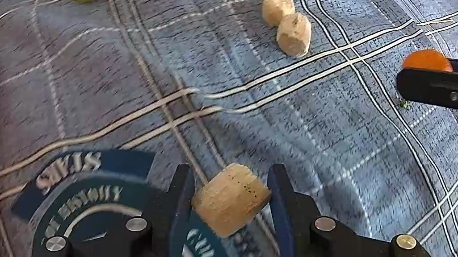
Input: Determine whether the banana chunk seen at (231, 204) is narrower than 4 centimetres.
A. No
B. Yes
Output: B
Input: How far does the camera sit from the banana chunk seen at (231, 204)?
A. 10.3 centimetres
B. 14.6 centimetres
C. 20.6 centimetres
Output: A
